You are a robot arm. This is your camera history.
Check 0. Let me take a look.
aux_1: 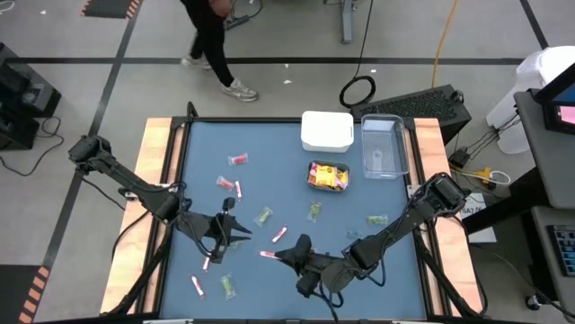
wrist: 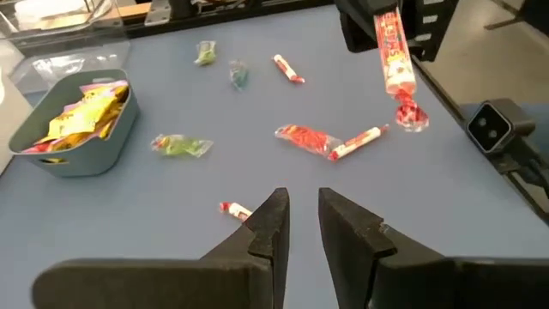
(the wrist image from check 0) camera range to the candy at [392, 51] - 12.2 centimetres
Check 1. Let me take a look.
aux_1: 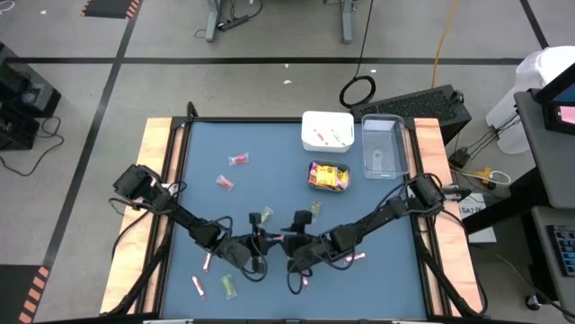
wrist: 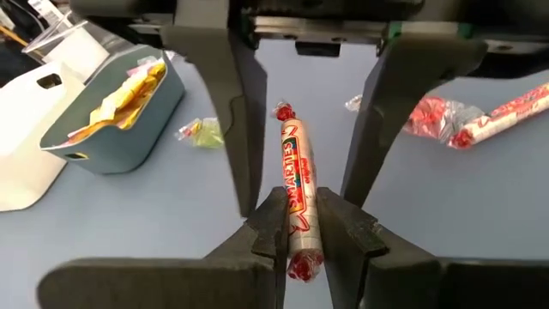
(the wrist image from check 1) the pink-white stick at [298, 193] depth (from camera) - 9.9 centimetres
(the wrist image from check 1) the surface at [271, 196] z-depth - 9.6 centimetres
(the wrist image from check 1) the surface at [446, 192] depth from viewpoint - 14.8 centimetres
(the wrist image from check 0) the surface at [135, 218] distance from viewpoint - 30.0 centimetres
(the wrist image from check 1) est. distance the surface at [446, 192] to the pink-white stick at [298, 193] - 9.7 centimetres
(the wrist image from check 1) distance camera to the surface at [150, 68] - 31.7 centimetres
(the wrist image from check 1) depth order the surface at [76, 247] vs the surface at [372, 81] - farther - the surface at [76, 247]
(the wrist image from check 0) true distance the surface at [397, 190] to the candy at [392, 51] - 20.2 centimetres
